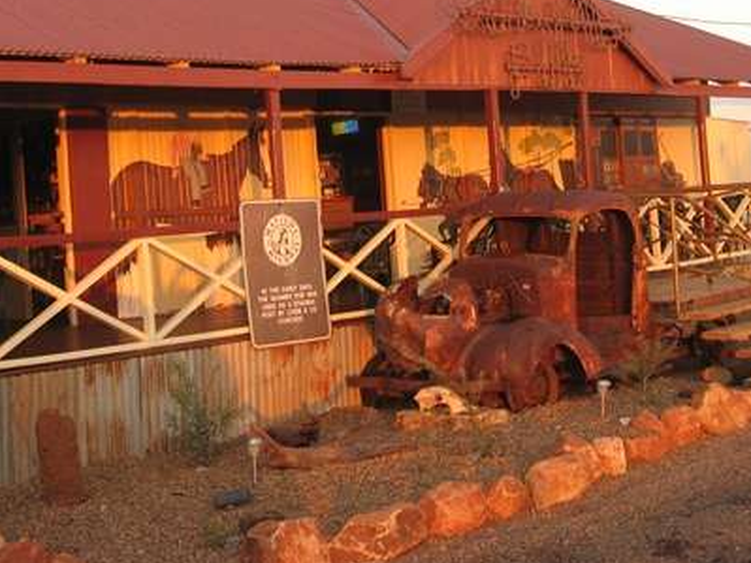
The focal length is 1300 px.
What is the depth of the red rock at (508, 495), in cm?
807.8
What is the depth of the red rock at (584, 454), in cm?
874.2
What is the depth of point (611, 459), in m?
8.930
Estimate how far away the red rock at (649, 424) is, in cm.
969.1
